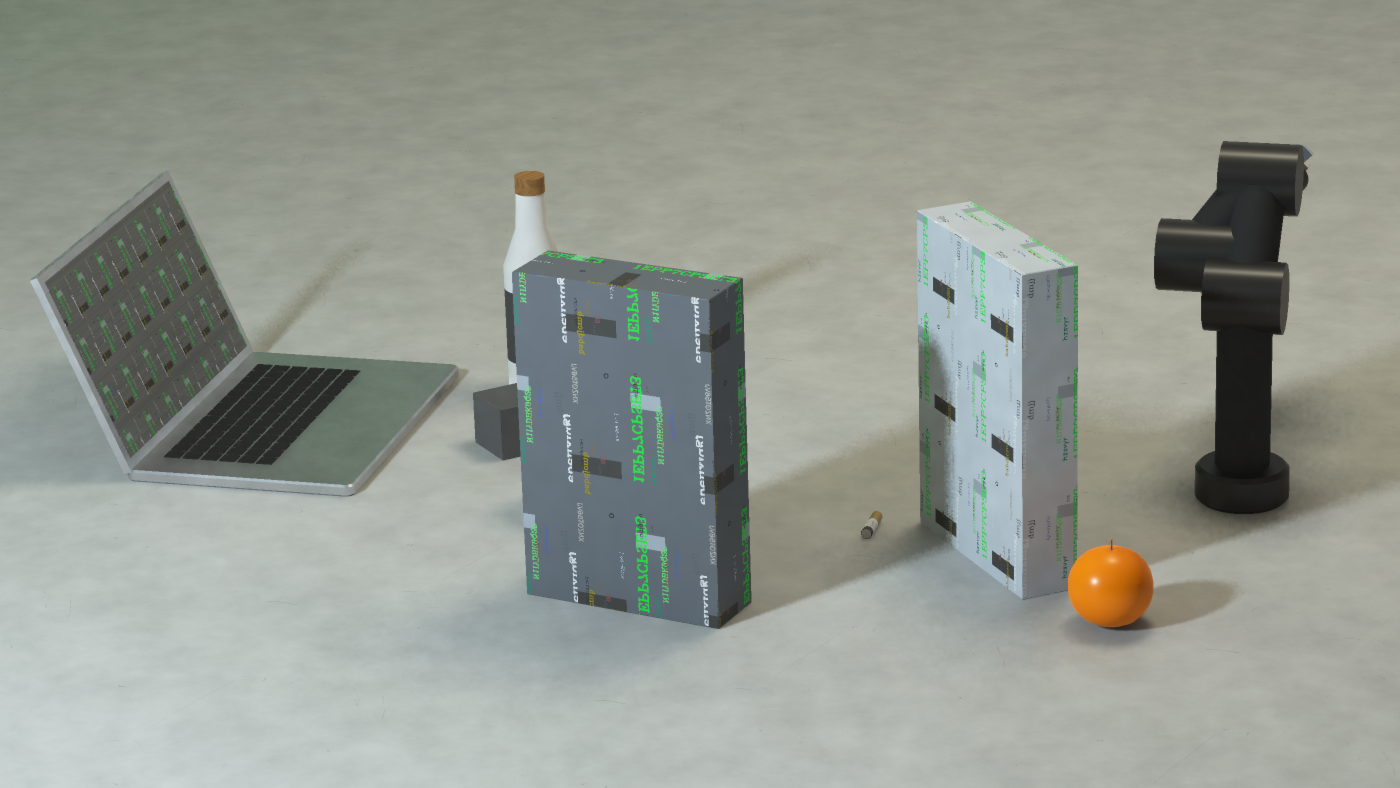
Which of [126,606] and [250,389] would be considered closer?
[126,606]

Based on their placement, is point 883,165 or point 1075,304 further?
point 883,165

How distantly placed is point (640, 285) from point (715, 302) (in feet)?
0.24

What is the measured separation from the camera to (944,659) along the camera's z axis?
140.57 inches

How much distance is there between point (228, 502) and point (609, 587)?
464 mm

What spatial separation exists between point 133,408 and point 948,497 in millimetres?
824

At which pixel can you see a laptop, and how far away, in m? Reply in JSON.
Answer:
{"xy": [206, 371], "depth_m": 4.209}

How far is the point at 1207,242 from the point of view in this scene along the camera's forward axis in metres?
3.83

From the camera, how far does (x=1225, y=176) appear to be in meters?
3.85

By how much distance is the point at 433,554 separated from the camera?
3.82m

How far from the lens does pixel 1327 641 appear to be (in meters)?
3.58

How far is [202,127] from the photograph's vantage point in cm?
511.5

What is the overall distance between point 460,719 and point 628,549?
261 millimetres

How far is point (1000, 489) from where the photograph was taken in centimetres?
368.8

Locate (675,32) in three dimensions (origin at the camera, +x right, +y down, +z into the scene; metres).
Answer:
(-0.032, -0.475, 5.456)

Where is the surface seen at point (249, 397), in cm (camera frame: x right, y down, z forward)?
(-45.4, 0.4, 418.8)

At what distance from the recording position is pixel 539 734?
3.45 m
